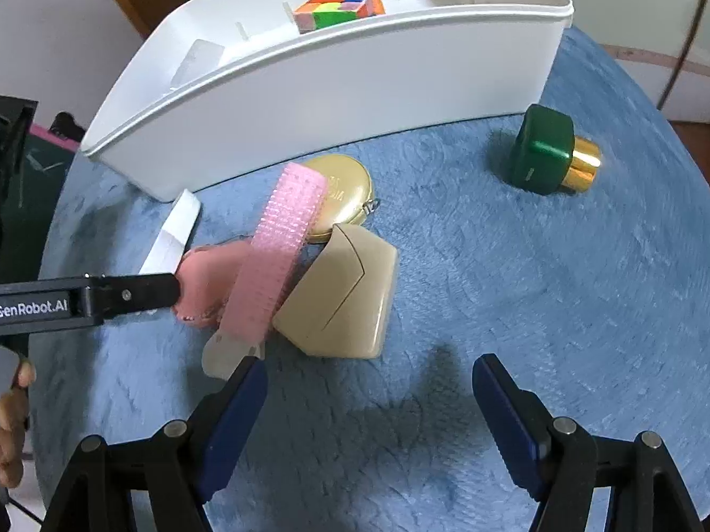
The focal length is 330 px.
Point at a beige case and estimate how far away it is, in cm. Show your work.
Location: (342, 292)
Opposite edges: (312, 356), (389, 242)
Span in the image = √((389 − 312)² + (356 − 242)²) = 138 px
Actual span ≈ 5.8 cm
Depth = focal length × actual span / span in the image = 330 × 5.8 / 138 = 13.9 cm
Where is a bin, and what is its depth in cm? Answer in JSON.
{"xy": [313, 92], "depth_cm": 14.9}
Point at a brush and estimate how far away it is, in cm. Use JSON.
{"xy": [283, 242], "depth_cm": 14.2}
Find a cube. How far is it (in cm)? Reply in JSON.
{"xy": [342, 6], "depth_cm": 18.1}
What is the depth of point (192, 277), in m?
0.164
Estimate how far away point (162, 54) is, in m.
0.218
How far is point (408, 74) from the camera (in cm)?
14.5
